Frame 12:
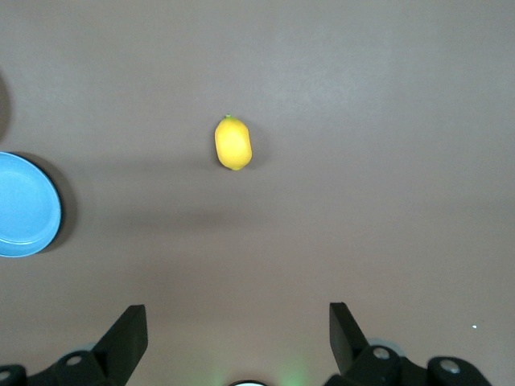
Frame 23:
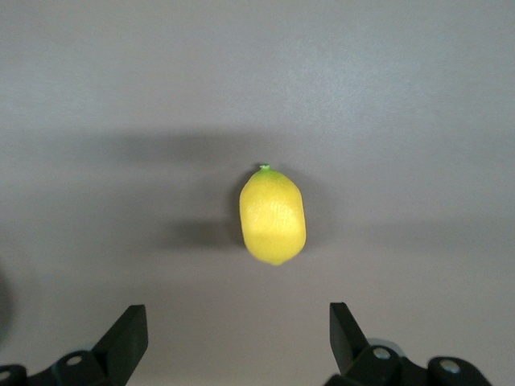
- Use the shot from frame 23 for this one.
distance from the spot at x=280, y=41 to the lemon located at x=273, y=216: 15.9 cm
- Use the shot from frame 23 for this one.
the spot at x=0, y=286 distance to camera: 35.7 cm
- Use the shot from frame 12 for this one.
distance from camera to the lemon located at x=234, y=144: 49.8 cm
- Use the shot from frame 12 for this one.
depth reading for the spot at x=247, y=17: 50.7 cm
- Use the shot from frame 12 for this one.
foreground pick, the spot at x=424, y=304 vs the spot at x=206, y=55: the spot at x=206, y=55
